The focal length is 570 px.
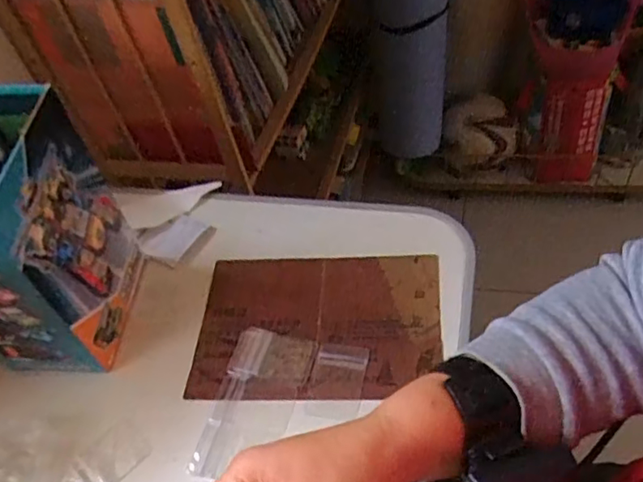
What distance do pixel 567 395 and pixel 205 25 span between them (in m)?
0.599

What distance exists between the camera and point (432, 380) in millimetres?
319

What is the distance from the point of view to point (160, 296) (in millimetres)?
504

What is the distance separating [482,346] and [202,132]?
52.6 centimetres

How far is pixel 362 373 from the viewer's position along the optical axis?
1.390 ft

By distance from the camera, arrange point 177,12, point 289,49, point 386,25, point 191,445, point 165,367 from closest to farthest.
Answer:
1. point 191,445
2. point 165,367
3. point 177,12
4. point 289,49
5. point 386,25

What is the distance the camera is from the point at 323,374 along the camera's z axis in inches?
16.85

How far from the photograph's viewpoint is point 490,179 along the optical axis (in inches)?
58.79

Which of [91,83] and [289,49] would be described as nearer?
[91,83]

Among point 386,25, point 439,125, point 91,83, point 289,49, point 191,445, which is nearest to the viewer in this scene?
point 191,445

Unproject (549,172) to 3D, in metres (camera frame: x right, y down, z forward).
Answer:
(0.607, -0.179, 1.492)

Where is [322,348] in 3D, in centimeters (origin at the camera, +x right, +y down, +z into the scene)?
(0.2, 8.6, 44.2)

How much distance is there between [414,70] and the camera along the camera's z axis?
1.298 metres

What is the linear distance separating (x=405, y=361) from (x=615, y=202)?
1.367 meters

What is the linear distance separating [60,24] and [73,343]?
0.426m

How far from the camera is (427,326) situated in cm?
44.3

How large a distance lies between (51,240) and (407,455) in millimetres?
264

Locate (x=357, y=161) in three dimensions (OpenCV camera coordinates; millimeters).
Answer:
(97, -195, 1462)

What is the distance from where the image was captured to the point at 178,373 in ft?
1.469

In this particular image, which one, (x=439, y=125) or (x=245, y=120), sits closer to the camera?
(x=245, y=120)

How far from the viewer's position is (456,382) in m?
0.317

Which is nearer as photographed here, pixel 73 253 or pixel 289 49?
pixel 73 253

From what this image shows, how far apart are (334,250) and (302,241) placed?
0.032 m
